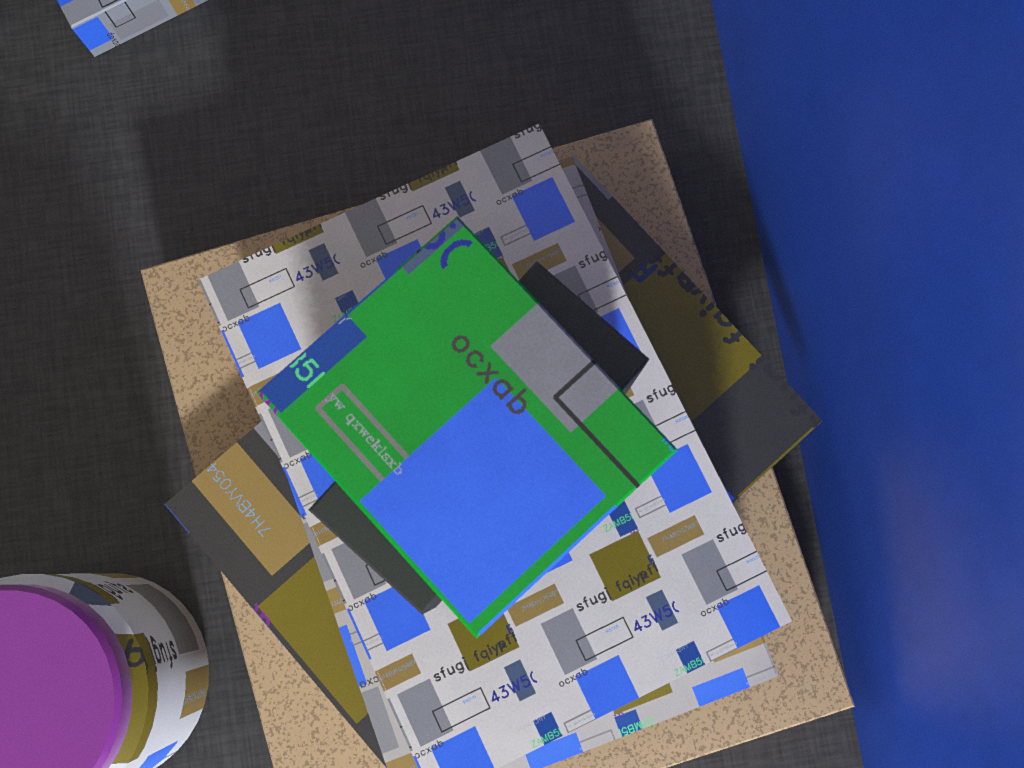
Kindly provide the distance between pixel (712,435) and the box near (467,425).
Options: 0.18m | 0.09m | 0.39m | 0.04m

0.18m

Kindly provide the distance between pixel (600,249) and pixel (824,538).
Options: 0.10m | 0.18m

0.18m

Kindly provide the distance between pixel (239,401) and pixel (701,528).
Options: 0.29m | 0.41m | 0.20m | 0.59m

0.20m

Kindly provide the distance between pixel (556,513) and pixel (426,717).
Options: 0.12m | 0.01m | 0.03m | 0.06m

0.12m

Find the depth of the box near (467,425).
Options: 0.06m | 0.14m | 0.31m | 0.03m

0.31m

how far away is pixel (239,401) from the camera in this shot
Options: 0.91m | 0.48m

0.48m

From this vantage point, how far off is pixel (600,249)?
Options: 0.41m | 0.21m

0.41m

